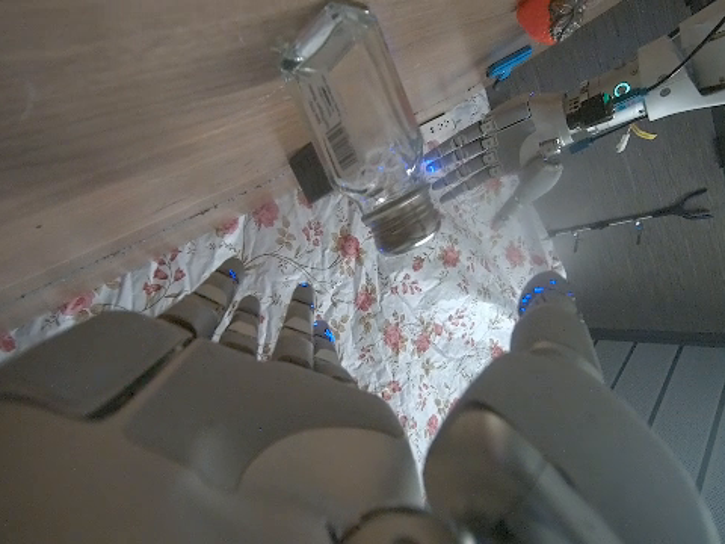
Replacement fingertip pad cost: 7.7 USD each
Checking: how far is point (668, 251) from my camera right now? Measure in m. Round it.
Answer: 1.8 m
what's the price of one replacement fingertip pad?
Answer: 7.7 USD
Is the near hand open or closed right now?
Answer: It's open, with nothing held between the fingers and thumb.
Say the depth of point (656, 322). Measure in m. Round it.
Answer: 2.0 m
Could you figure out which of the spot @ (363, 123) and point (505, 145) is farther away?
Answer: point (505, 145)
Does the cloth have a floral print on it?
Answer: Yes, it has red and pink flowers on a white background.
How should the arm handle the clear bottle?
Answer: Gently, with a light, steady grip
